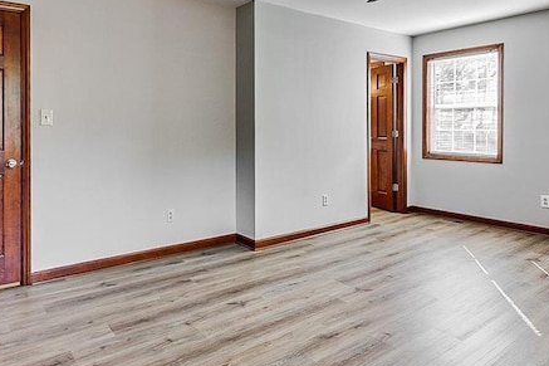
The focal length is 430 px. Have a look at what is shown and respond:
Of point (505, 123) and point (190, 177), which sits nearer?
point (190, 177)

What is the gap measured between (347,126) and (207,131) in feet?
6.03

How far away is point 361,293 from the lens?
315 cm

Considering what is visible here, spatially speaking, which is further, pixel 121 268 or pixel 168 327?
pixel 121 268

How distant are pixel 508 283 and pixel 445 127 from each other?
114 inches

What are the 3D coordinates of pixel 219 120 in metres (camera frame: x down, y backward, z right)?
(-0.64, -4.33, -0.57)

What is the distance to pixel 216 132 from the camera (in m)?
4.32

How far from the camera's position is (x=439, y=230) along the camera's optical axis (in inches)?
201

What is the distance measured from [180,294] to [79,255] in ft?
3.49

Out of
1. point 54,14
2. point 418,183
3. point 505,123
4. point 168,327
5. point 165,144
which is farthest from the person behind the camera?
point 418,183

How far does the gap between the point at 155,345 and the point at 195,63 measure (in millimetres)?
2698

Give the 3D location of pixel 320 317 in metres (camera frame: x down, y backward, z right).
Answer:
(0.86, -2.75, 0.30)

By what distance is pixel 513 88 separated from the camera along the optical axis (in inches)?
196

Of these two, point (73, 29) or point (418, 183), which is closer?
point (73, 29)

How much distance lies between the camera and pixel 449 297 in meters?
3.09

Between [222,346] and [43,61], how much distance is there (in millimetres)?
2550

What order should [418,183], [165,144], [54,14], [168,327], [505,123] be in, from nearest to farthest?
1. [168,327]
2. [54,14]
3. [165,144]
4. [505,123]
5. [418,183]

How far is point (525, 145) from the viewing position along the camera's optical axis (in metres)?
4.92

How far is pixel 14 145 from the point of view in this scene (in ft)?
10.5

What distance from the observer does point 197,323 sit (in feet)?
8.71

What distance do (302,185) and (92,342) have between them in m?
2.82

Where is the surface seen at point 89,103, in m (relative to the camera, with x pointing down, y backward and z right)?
(-0.66, -3.50, -1.54)

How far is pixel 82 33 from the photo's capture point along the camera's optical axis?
135 inches
